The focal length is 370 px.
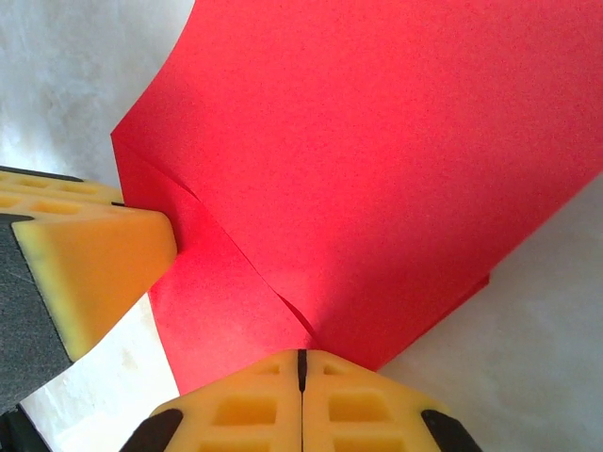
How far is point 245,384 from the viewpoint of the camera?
2.86 inches

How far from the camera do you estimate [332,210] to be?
0.090 metres

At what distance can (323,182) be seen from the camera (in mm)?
90

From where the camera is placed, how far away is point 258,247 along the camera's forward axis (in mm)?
102

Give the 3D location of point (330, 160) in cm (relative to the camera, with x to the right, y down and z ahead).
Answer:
(0.7, -1.7, 8.8)

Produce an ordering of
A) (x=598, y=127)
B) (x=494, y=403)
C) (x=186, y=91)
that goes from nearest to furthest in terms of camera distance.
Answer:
(x=598, y=127) → (x=494, y=403) → (x=186, y=91)

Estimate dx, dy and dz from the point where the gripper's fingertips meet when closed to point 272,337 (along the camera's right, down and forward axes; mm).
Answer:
(-9, -5, 11)

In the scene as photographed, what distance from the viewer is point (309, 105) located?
89mm

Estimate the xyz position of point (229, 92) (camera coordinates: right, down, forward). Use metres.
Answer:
(-0.020, -0.038, 0.102)

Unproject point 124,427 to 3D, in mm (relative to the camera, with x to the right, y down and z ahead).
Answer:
(-94, 105, 196)

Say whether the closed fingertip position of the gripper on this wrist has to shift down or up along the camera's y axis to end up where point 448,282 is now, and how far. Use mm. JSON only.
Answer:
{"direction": "up", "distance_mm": 24}

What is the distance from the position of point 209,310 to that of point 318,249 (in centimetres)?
4.5

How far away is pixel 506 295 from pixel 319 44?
2.68 inches

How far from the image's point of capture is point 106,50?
5.52 inches

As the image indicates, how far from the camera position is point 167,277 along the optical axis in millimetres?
124

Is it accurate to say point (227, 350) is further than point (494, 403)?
Yes

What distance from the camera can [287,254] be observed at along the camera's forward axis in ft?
0.320

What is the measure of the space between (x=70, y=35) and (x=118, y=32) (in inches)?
1.50

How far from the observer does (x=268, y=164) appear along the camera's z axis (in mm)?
97

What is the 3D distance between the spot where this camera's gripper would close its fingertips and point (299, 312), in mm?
15

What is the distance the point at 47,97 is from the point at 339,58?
0.164 m

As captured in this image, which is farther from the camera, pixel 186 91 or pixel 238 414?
pixel 186 91

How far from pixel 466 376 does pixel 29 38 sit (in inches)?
9.06

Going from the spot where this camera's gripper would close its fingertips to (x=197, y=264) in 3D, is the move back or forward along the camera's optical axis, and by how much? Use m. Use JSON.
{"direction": "forward", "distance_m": 0.022}

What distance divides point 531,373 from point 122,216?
102mm

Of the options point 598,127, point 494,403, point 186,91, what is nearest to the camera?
point 598,127

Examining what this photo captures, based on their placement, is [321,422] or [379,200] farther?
[379,200]
